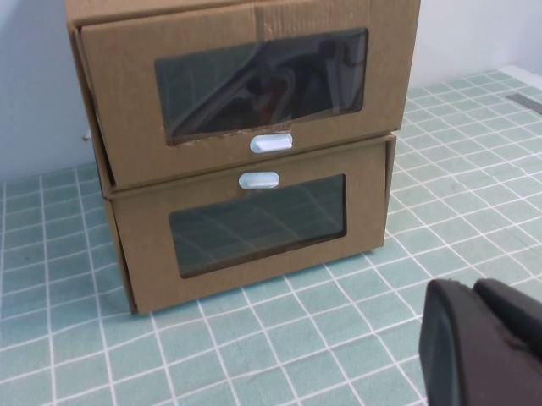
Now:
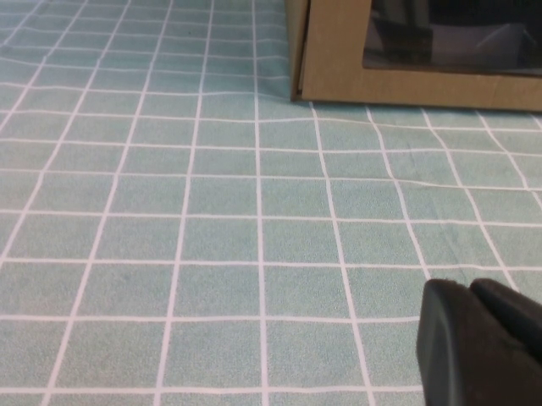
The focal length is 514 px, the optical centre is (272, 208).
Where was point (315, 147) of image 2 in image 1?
[160, 363]
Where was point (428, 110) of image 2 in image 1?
[246, 287]
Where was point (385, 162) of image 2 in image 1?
[219, 359]
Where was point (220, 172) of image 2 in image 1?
out of view
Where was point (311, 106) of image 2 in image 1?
[150, 316]
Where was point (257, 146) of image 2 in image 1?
[111, 380]
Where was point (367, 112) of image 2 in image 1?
[199, 304]
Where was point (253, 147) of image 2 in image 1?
[107, 383]
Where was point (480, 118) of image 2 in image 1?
[286, 282]
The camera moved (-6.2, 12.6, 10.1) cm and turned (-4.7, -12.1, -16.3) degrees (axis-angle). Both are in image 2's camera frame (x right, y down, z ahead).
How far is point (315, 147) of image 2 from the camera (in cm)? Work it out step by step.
Match in image 1: (160, 363)
Lens distortion: small
Without the rotation = (160, 363) rotated by (4.7, 12.1, 16.3) degrees = (239, 294)
Parallax in y = 294 - 147 = 147 px
Pixels from centre = 294 - 208 = 86 px
Depth = (focal length × move down - pixels from centre × move ahead) / parallax = (514 × 12.6 - 86 × 10.1) / 147 = (6476.4 - 868.6) / 147 = 5607.8 / 147 = 38.1 cm
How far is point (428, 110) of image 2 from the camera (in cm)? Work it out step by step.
Match in image 1: (246, 287)
Lens distortion: small
Without the rotation = (246, 287) rotated by (4.7, 12.1, 16.3) degrees = (338, 250)
Parallax in y = 250 - 110 = 140 px
Pixels from centre = 250 - 208 = 42 px
Depth = (focal length × move down - pixels from centre × move ahead) / parallax = (514 × 12.6 - 42 × 10.1) / 140 = (6476.4 - 424.2) / 140 = 6052.2 / 140 = 43.2 cm
